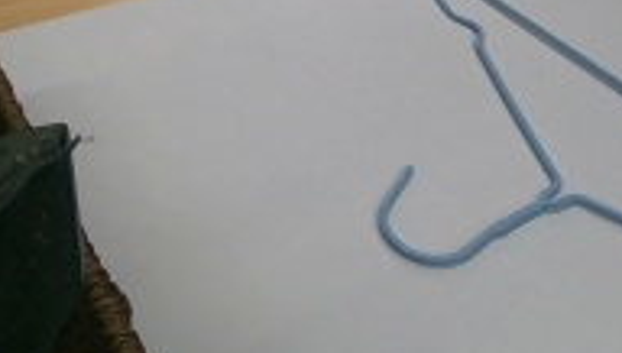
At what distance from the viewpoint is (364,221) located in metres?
0.332

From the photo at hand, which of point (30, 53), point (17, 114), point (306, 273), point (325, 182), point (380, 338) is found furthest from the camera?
point (30, 53)

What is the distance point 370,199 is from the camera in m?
0.343

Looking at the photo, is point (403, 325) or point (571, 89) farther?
point (571, 89)

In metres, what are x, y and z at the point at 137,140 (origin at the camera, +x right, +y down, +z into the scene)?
(-0.089, -0.019, 0.360)

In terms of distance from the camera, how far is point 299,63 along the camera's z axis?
1.372 feet

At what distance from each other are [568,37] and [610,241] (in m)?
0.180

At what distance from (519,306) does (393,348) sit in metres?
0.060

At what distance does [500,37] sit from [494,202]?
152mm

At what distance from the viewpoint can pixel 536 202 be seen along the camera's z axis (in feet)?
1.137

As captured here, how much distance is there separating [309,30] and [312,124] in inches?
3.62

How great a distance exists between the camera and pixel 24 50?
0.410 metres

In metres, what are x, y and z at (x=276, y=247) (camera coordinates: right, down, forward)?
(-0.015, 0.031, 0.317)

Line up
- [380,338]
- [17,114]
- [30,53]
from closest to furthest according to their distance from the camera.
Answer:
[17,114] → [380,338] → [30,53]

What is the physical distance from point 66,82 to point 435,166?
0.208 metres

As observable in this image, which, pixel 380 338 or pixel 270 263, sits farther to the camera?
pixel 270 263

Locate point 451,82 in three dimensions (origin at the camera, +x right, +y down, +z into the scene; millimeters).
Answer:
(84, -56, 414)

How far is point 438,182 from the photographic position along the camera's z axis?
35.3 cm

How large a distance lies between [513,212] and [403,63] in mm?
127

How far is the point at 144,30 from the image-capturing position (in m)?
0.432

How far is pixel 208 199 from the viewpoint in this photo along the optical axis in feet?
1.100

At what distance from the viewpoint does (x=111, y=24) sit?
0.435 m

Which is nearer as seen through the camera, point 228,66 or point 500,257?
point 500,257
